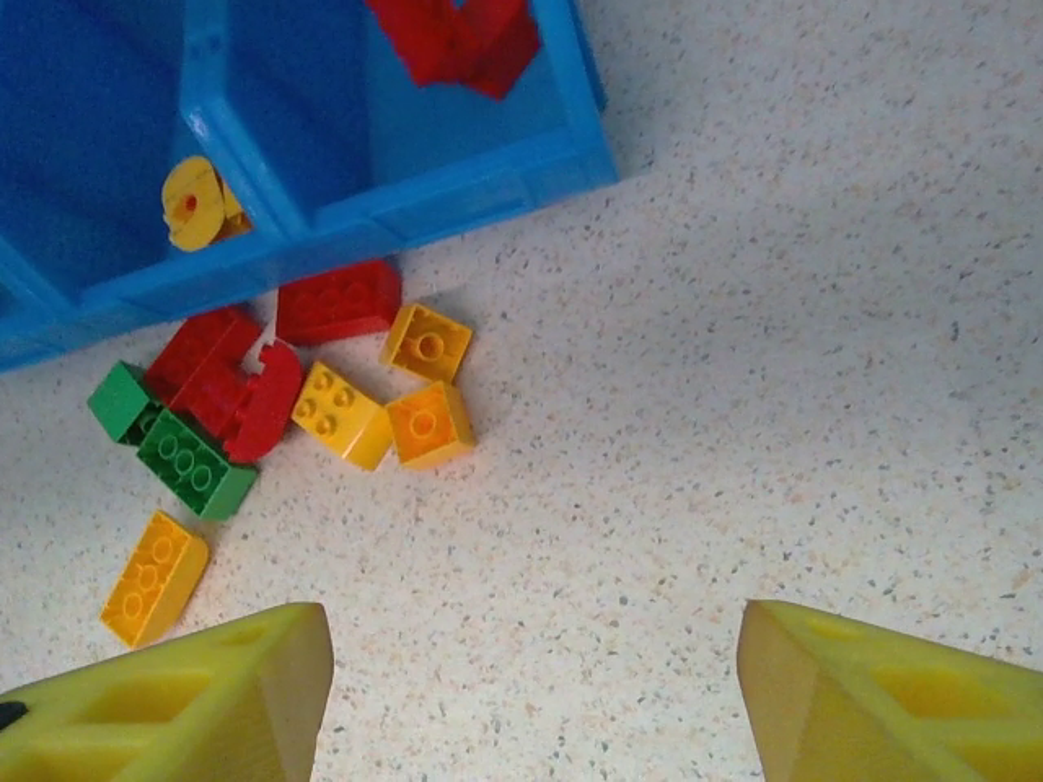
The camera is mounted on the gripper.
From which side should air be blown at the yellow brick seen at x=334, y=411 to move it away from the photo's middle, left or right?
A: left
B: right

B

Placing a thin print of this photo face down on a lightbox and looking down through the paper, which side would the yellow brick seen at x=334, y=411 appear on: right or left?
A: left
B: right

B

